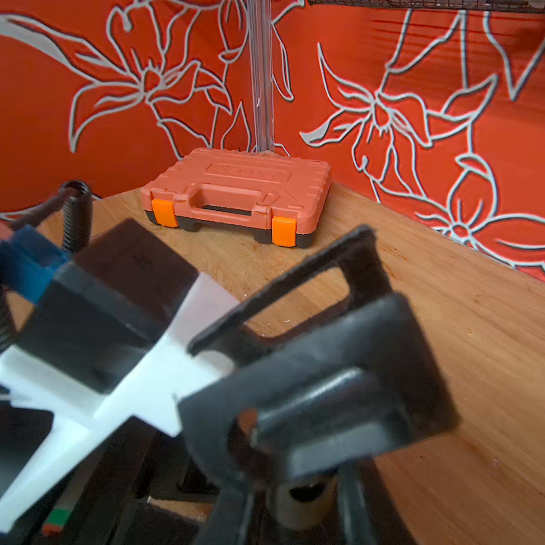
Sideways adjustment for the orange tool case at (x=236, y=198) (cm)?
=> 11 to the left
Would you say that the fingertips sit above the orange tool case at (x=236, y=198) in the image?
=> no
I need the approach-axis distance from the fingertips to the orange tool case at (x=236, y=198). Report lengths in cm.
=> 39
